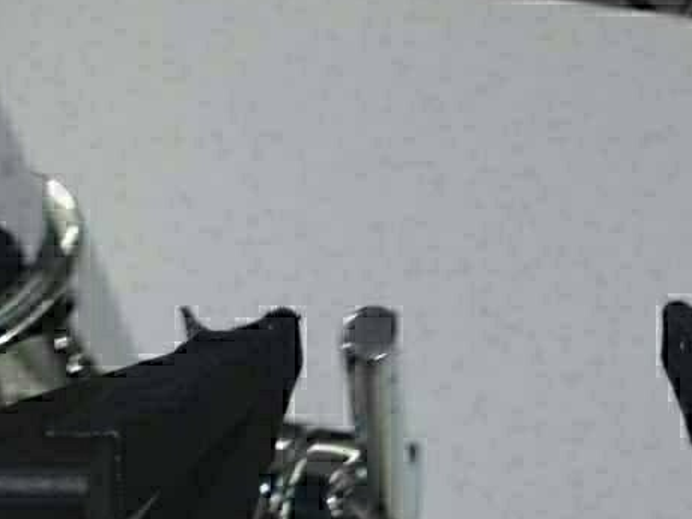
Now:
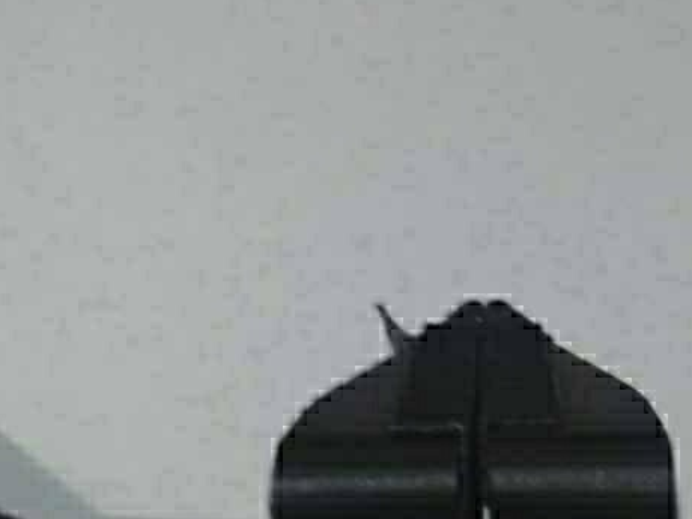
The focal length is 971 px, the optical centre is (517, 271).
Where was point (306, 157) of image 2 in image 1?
[258, 143]
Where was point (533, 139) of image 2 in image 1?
[478, 150]
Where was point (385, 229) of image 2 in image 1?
[328, 218]
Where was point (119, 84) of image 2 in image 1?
[82, 54]
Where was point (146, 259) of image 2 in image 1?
[90, 222]
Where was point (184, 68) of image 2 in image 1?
[148, 46]
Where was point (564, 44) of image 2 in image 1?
[518, 67]
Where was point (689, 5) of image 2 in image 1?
[639, 45]
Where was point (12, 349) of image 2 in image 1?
out of view
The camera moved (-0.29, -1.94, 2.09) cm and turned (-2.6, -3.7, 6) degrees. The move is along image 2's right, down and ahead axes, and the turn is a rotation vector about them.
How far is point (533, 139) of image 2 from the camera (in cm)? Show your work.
Match in image 1: (478, 150)
Lens distortion: small
Corrected for the turn = (478, 150) rotated by (2.6, 3.7, -6) degrees = (526, 107)
Parallax in y = 107 - 139 = -32 px
Pixels from centre = 107 - 271 = -164 px
Depth = (focal length * move down - pixels from centre * move ahead) / parallax = (971 * (-1.94) - (-164) * 2.09) / (-32) = (-1883.74 - (-342.76)) / (-32) = -1540.98 / (-32) = 48.2 cm
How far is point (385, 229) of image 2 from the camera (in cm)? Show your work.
Match in image 1: (328, 218)
Lens distortion: small
Corrected for the turn = (328, 218) rotated by (2.6, 3.7, -6) degrees = (385, 191)
Parallax in y = 191 - 229 = -38 px
Pixels from centre = 191 - 271 = -80 px
Depth = (focal length * move down - pixels from centre * move ahead) / parallax = (971 * (-1.94) - (-80) * 2.09) / (-38) = (-1883.74 - (-167.2)) / (-38) = -1716.54 / (-38) = 45.2 cm
